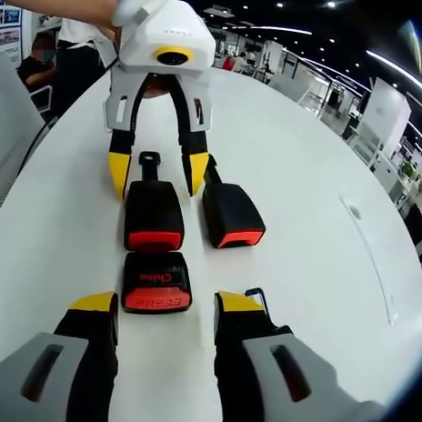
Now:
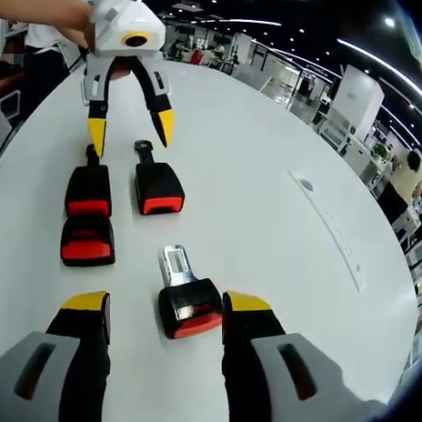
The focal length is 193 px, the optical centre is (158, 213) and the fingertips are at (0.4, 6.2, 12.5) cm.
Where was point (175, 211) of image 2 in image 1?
[249, 245]
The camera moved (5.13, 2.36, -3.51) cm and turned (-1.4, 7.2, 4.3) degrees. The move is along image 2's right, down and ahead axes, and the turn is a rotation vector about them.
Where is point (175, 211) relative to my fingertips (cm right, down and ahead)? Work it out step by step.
Match in image 1: (249, 245)
Lens distortion: too large to triangulate
Depth by eye ≈ 22.2 cm
Right of the camera = (x − centre x) × depth ÷ focal length = (175 − 158) × 22.2 ÷ 193 = 2.0 cm
Down from the camera = (y − centre y) × depth ÷ focal length = (211 − 213) × 22.2 ÷ 193 = -0.2 cm
From the fingertips = (right, down, depth) − fingertips = (2.0, -0.2, 22.2) − (0.4, 6.2, 12.5) = (1.6, -6.4, 9.7) cm
Would the fingertips close on that exact spot? no
